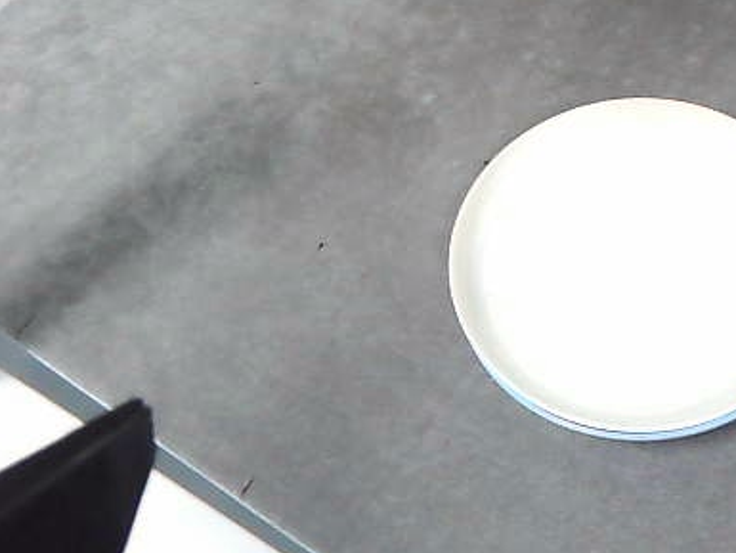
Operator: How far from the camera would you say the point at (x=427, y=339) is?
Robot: 50.5 centimeters.
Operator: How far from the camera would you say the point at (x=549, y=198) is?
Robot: 51.2 centimeters.
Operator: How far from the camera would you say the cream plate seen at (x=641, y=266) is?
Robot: 47.4 centimeters.
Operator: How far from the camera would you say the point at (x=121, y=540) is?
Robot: 12.1 centimeters.
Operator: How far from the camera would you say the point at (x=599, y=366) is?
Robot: 45.2 centimeters.
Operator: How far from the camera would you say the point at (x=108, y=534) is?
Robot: 11.7 centimeters.
